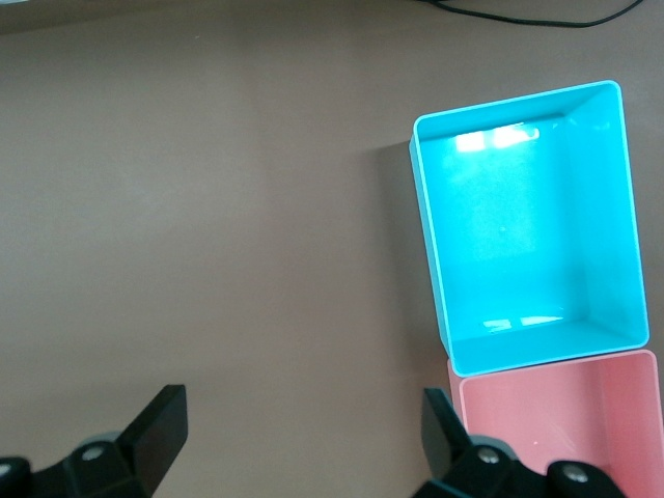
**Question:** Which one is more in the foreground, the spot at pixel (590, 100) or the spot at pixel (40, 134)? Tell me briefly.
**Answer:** Closer: the spot at pixel (590, 100)

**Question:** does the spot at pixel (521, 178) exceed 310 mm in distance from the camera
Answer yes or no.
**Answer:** Yes.

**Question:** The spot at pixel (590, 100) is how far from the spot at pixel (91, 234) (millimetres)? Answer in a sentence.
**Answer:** My estimate is 722 mm.

